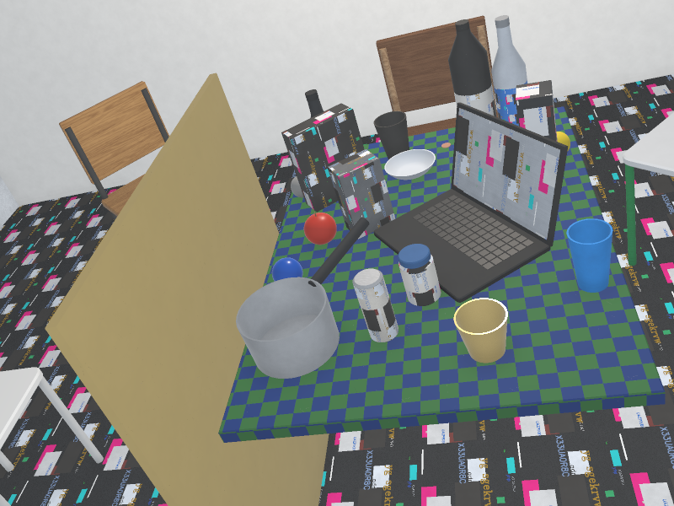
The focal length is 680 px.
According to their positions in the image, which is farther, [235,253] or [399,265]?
[235,253]

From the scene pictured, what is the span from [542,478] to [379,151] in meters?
1.03

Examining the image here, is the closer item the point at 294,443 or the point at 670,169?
the point at 294,443

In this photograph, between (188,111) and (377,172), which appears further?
(188,111)

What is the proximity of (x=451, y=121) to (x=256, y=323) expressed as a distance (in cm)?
177.2

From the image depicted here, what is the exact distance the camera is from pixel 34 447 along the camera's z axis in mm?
2611

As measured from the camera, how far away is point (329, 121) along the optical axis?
1559 mm

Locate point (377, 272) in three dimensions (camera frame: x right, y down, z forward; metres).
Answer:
(0.068, 0.034, 1.166)

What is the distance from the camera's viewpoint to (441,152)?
171.5cm

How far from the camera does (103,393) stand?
1116 millimetres

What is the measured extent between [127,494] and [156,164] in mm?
1370

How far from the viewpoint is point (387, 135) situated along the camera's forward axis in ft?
5.55

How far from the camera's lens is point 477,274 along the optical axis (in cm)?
128.3

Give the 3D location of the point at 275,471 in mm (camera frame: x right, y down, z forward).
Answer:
(-160, 564, 1774)

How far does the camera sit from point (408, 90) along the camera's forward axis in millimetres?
2769

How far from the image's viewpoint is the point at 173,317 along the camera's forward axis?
1377 millimetres

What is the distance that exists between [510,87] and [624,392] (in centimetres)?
79.8
